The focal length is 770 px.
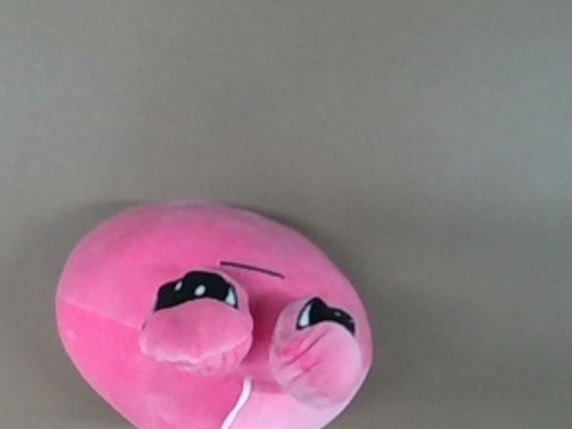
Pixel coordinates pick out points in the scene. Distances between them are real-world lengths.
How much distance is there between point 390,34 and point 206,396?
277 mm

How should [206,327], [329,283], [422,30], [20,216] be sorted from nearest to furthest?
[206,327] < [329,283] < [20,216] < [422,30]

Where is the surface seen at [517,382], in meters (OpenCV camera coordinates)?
(0.165, 0.123, 0.575)

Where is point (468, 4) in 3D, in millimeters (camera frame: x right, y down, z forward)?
(115, -134, 547)

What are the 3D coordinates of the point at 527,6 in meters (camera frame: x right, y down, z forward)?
(0.154, -0.133, 0.553)

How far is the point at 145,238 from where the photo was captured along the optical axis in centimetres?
42.1

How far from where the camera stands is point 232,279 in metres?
0.403

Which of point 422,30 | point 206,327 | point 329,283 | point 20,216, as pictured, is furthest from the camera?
point 422,30

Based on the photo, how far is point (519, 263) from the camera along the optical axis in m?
0.568

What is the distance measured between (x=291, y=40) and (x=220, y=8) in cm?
5.1

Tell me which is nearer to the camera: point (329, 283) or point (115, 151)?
point (329, 283)

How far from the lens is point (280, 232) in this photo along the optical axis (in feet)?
1.487

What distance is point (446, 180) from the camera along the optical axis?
55.5 cm

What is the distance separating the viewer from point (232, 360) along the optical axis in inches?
13.53

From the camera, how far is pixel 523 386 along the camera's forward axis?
57.6 centimetres

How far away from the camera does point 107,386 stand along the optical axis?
17.12 inches

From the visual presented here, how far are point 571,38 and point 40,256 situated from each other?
383 mm

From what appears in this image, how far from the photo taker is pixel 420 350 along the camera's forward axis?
0.562 m

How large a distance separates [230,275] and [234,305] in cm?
5.4

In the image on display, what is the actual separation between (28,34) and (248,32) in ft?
0.474

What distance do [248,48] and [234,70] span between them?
0.054ft

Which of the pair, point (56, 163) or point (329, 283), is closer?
point (329, 283)

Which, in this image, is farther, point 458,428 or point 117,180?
point 458,428
